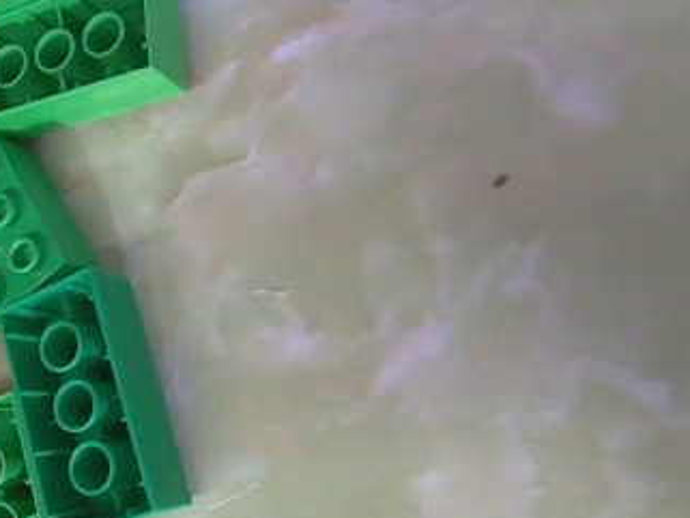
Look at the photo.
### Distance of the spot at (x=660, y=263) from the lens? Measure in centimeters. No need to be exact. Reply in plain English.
It's roughly 19 cm from the lens.

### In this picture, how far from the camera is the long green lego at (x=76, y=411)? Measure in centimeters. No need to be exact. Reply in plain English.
It's about 21 cm away.

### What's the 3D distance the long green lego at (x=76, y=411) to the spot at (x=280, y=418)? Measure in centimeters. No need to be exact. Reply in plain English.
Just about 5 cm.

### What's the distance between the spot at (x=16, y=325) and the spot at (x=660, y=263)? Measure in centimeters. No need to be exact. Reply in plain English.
16 cm or so.

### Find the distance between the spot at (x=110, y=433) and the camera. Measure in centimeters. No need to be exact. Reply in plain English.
It's 21 cm away.

